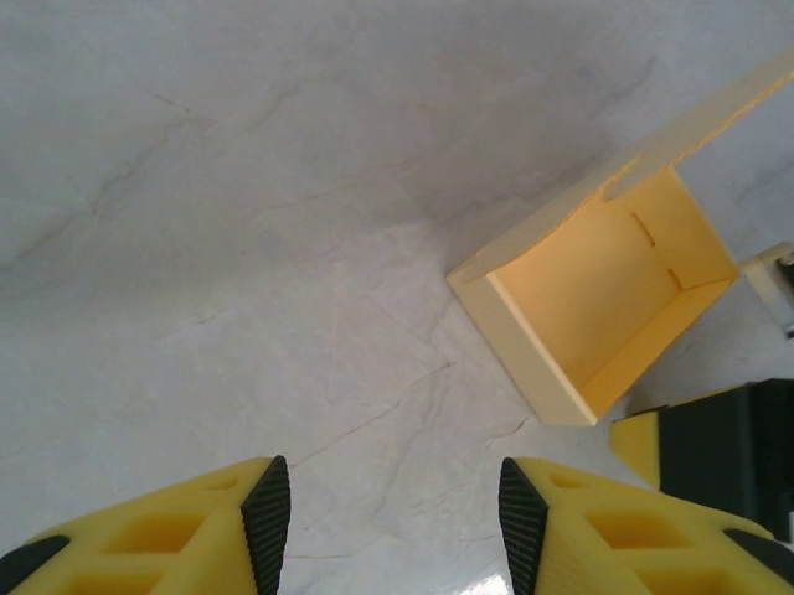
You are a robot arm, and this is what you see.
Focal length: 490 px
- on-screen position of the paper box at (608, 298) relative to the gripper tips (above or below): Above
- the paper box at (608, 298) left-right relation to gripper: Right
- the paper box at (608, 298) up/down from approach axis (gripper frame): Down: 62 millimetres
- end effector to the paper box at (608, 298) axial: 209 millimetres
